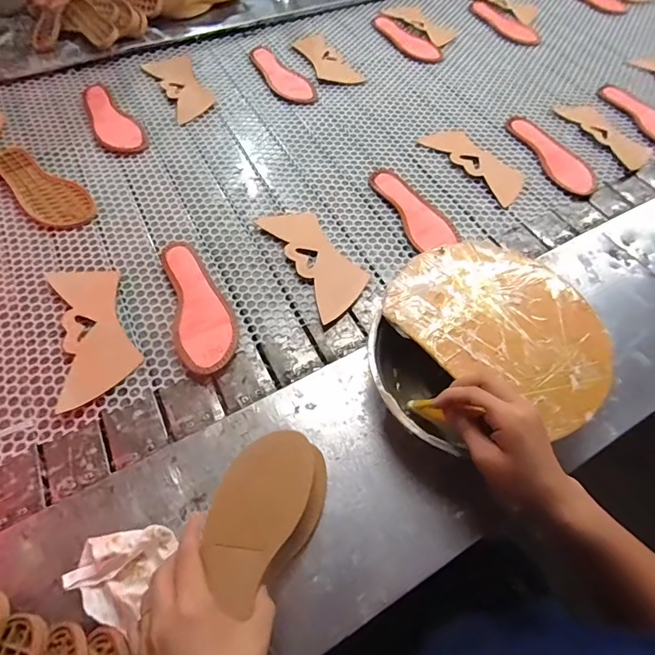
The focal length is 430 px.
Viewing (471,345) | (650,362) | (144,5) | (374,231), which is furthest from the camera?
(144,5)

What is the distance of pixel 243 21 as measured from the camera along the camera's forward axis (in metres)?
0.95

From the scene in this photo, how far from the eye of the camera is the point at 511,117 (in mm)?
804

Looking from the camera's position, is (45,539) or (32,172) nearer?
(45,539)

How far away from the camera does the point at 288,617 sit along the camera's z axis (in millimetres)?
388

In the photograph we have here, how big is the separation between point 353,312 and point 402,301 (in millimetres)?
120

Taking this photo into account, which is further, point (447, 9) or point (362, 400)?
point (447, 9)

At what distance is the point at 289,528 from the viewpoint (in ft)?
1.31

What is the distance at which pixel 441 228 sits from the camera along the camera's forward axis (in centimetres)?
64.9

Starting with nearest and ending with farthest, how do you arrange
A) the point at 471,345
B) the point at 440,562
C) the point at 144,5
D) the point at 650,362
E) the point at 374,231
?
the point at 440,562 → the point at 471,345 → the point at 650,362 → the point at 374,231 → the point at 144,5

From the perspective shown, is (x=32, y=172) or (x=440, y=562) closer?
(x=440, y=562)

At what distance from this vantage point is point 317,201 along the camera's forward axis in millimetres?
689

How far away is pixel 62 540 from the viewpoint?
0.42 meters

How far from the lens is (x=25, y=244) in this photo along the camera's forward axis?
64.5cm

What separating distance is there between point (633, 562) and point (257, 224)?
59.0 centimetres

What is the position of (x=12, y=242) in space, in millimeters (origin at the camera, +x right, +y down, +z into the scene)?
(-469, -128, 648)

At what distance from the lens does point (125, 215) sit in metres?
0.67

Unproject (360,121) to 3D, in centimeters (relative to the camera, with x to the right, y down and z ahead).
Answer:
(6.3, -39.6, 79.6)

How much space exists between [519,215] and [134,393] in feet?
2.06

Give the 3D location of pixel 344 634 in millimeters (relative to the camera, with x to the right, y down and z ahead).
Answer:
(16, 264, 382)

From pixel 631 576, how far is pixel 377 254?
45.4cm

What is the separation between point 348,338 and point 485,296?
0.595 ft

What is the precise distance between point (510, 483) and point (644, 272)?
43.7cm
